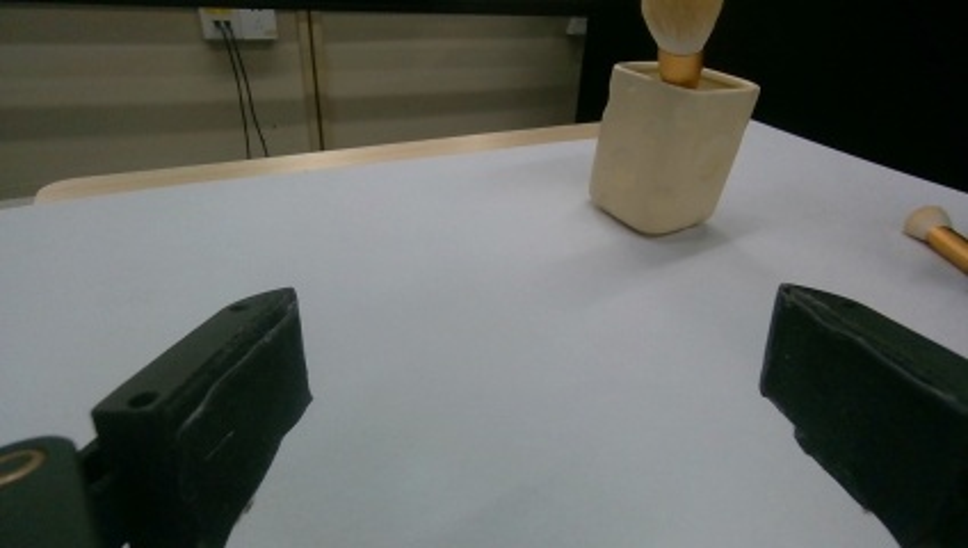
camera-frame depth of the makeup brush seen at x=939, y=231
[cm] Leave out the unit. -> 39.0
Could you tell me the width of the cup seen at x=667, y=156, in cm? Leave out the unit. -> 9.8
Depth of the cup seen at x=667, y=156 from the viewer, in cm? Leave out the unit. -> 33.2
